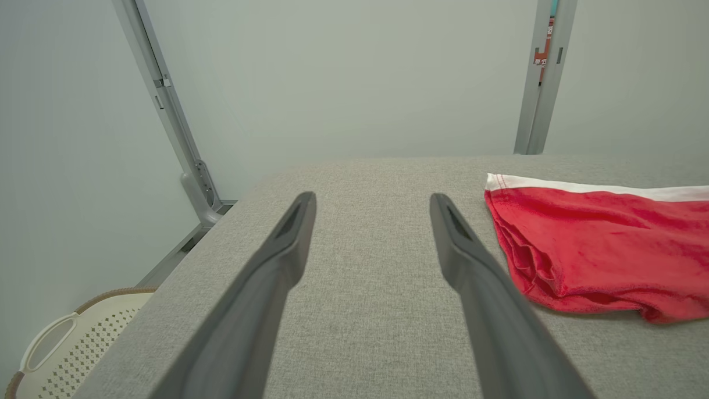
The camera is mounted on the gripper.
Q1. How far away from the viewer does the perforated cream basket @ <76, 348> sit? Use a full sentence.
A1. The perforated cream basket @ <76, 348> sits 52.2 cm from the camera.

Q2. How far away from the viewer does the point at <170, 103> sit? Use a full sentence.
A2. The point at <170, 103> sits 81.9 cm from the camera.

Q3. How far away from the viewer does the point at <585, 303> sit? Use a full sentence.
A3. The point at <585, 303> sits 20.6 cm from the camera.

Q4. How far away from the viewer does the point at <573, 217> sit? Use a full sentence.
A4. The point at <573, 217> sits 27.9 cm from the camera.

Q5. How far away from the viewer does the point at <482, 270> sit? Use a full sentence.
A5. The point at <482, 270> sits 7.6 cm from the camera.

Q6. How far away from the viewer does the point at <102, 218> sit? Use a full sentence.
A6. The point at <102, 218> sits 61.4 cm from the camera.

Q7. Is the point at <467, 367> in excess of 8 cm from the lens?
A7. Yep

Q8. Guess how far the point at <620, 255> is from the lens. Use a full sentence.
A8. The point at <620, 255> appears at a camera distance of 22.2 cm.

